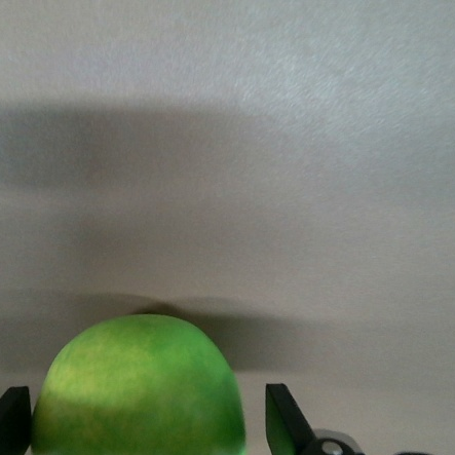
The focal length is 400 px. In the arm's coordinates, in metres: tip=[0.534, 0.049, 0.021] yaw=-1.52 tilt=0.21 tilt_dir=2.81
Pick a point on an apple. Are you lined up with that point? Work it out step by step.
Apple: pixel (139, 416)
Going straight down, the gripper lands at: (148, 392)
Offset right in the image ~ 0.002 m
Offset up in the image ~ 0.021 m (measured in the arm's xy plane; from this camera angle, the point appears below the landing spot)
Image right, in the arm's axes = (cos(yaw), sin(yaw)) = (cos(-1.52), sin(-1.52)) = (0.051, -0.999)
Image up, in the arm's axes = (-sin(yaw), cos(yaw)) = (0.999, 0.051)
Move = offset right * image right + offset up * image up = 0.002 * (0.051, -0.999) + 0.021 * (0.999, 0.051) = (0.021, -0.001) m
Target = tip + move = (0.534, 0.049) + (0.021, -0.001) = (0.555, 0.048) m
Distance to move = sqrt(0.021**2 + (-0.001)**2) = 0.021 m
Lined up (within 0.02 m)? 0.021 >= 0.02, so no
